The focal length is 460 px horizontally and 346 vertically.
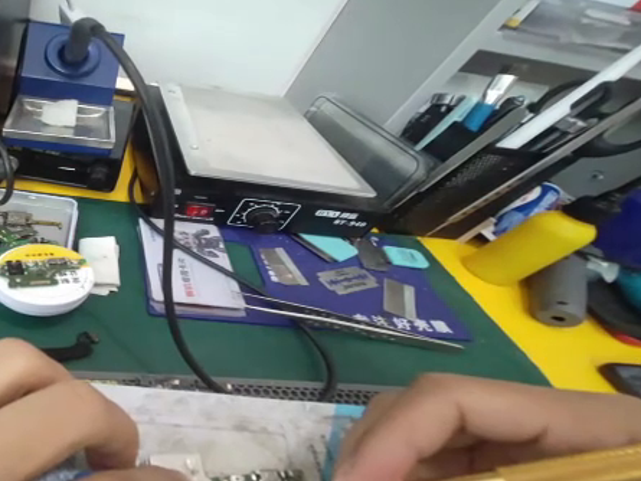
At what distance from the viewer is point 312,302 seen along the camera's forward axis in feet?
0.990

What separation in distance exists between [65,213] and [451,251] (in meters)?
0.301

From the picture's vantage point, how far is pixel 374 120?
0.412 meters

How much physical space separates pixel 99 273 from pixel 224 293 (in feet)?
0.238

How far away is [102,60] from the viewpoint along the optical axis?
281 millimetres

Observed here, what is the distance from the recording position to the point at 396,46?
410mm

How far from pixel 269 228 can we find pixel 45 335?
0.172 m

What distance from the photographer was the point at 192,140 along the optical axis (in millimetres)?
311

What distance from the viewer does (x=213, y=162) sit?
0.294m

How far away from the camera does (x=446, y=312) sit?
0.357m

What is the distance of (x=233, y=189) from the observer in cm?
29.7

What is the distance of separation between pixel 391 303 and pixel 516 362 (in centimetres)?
7.5

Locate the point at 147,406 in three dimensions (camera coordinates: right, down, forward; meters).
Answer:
(-0.058, 0.080, 0.161)

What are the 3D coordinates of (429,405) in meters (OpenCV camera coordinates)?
(0.025, 0.059, 0.154)

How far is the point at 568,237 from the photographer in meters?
0.394

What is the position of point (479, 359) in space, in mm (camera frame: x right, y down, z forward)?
(78, 87, 331)
